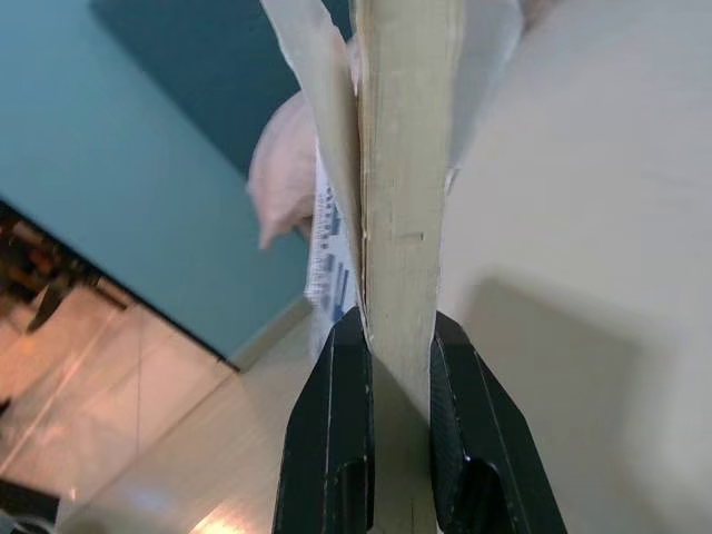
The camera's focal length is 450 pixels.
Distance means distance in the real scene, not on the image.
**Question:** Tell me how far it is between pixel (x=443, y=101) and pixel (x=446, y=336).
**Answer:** About 4.1 cm, straight-line.

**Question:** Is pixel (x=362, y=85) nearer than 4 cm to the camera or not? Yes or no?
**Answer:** no

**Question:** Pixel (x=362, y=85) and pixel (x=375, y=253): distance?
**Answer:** roughly 2.8 cm

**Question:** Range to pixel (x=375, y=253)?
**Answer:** Its depth is about 7.7 cm.

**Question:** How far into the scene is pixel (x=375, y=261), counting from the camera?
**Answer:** It's roughly 7.7 cm from the lens.

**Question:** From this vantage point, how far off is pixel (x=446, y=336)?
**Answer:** It's 8.2 cm away.

